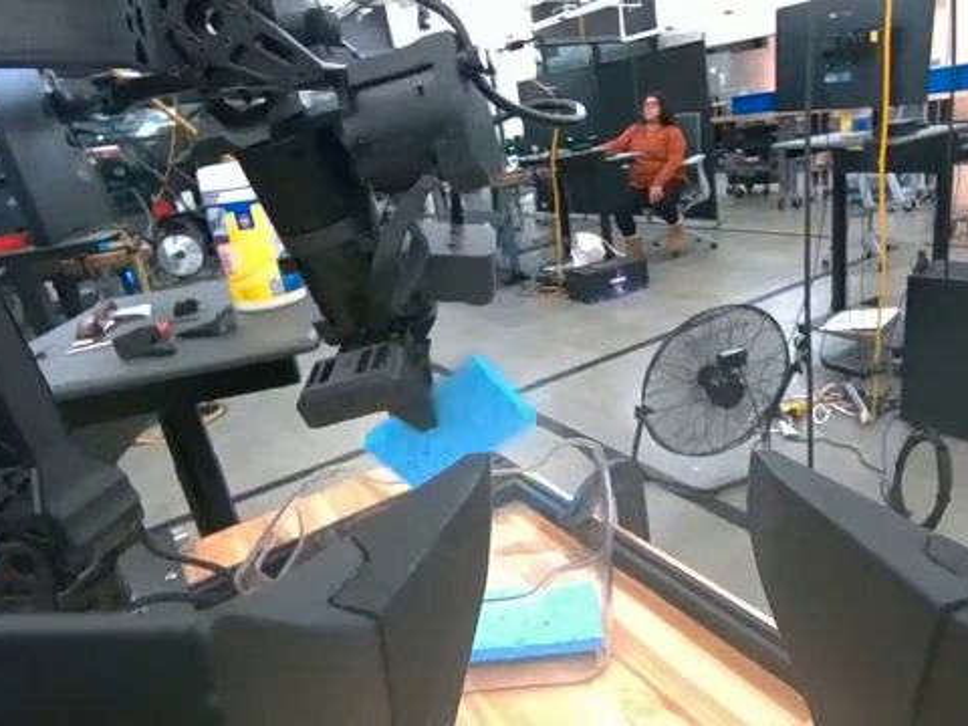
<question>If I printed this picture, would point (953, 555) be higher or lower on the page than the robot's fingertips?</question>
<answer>lower</answer>
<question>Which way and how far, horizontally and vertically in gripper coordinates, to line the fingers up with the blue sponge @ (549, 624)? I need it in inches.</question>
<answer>0.8 inches to the left, then 11.3 inches down</answer>
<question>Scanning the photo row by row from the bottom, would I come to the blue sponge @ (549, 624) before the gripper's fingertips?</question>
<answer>yes</answer>
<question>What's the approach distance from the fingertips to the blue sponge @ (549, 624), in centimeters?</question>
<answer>about 28.5 centimeters</answer>
